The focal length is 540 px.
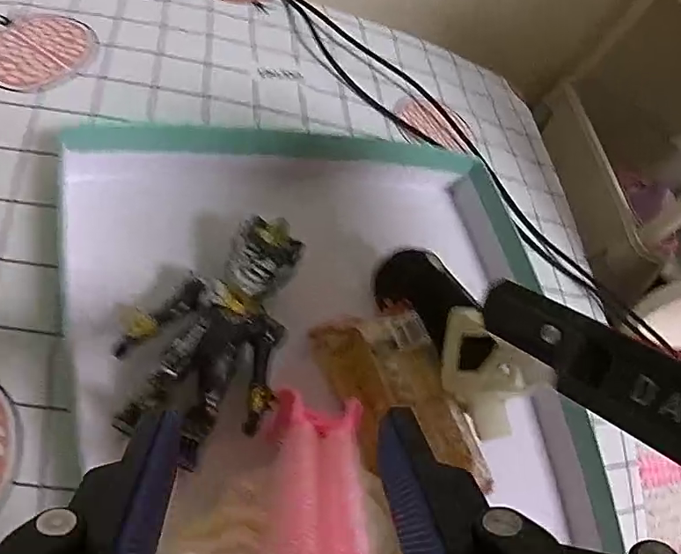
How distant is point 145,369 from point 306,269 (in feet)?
0.29

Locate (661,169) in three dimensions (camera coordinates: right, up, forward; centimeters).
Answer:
(43.0, 14.1, 61.9)

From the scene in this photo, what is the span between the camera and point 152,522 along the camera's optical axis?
3.16 inches

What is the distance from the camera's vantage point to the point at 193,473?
0.593 ft

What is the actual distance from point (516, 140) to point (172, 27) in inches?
10.71

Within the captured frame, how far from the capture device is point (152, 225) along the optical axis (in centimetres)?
22.3

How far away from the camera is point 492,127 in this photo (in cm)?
40.2

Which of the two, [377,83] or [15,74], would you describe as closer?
[15,74]

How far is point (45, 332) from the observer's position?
183mm

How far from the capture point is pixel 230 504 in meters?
0.16

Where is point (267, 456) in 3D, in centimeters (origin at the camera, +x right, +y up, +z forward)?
(-2.6, -6.7, 19.3)

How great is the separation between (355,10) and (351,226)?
0.27 meters

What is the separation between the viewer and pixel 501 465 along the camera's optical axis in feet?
0.82

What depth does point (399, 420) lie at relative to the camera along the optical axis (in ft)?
0.35

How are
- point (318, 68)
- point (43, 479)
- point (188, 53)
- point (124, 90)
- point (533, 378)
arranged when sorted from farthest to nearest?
point (318, 68)
point (188, 53)
point (124, 90)
point (533, 378)
point (43, 479)

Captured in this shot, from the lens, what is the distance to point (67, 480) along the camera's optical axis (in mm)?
162

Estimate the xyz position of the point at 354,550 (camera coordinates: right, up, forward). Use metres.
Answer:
(0.005, -0.067, 0.121)

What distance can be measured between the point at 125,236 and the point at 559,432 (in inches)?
9.28

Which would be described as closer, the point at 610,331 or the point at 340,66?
the point at 610,331

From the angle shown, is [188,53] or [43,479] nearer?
[43,479]

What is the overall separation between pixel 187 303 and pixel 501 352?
0.414ft

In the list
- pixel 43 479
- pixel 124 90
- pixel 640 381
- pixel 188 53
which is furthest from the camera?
pixel 188 53

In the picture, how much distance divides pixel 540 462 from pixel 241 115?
0.810 ft
